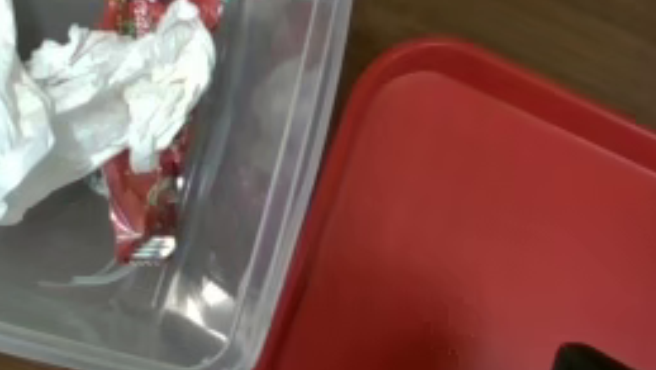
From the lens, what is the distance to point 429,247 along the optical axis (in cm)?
39.8

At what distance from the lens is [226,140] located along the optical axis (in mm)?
347

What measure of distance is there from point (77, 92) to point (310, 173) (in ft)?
0.317

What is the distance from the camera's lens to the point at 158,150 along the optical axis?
12.67 inches

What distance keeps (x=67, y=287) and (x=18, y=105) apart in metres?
0.082

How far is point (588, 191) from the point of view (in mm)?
433

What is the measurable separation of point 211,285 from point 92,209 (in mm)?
65

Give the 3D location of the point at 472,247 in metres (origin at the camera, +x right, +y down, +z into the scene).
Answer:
(0.063, 0.027, 0.406)

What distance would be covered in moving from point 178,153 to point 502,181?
0.163 meters

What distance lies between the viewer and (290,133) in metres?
0.278

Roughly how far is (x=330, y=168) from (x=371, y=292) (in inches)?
2.32

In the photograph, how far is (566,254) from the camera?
42.6cm

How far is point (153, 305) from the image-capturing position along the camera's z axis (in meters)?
0.343

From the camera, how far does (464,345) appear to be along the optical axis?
1.318 ft

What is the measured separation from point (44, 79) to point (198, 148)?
7.5 centimetres

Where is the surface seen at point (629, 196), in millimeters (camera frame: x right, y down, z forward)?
(143, 4, 442)

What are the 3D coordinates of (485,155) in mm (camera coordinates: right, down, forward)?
(71, -15, 412)

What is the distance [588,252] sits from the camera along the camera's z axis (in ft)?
1.414
